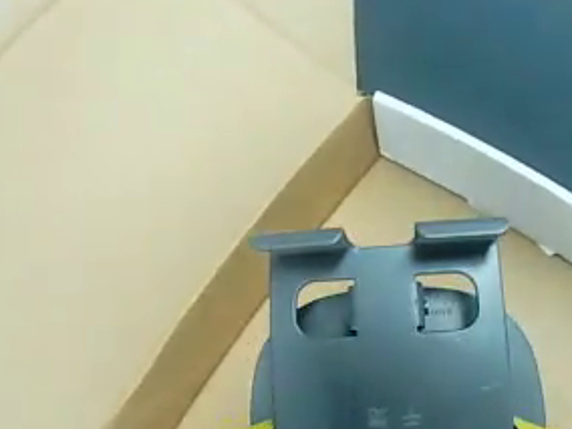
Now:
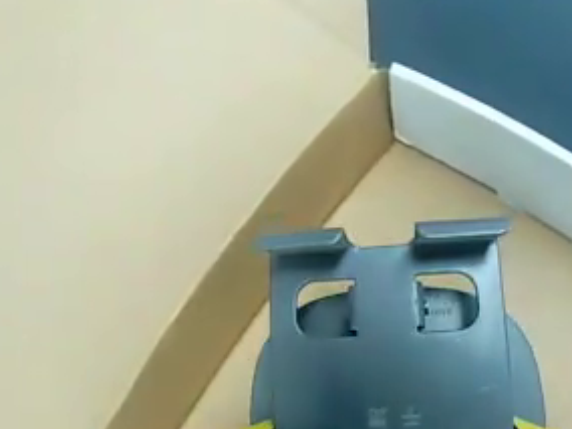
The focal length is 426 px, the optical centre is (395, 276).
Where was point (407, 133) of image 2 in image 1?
[391, 151]
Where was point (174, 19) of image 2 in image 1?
[188, 52]
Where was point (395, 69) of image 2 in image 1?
[378, 96]
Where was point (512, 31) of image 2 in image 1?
[489, 54]
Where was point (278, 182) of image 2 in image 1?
[279, 194]
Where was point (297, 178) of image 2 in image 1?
[294, 190]
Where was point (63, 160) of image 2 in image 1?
[95, 172]
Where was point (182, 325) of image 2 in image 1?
[197, 313]
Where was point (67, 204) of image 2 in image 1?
[99, 210]
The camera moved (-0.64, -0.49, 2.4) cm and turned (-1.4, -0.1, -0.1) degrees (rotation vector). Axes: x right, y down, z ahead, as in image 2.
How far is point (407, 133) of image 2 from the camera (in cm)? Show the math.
Match in image 1: (391, 151)
Lens distortion: too large to triangulate
Depth ~ 15.9 cm
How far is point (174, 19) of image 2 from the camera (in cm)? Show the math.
Match in image 1: (188, 52)
Lens distortion: too large to triangulate
Depth ~ 10.5 cm
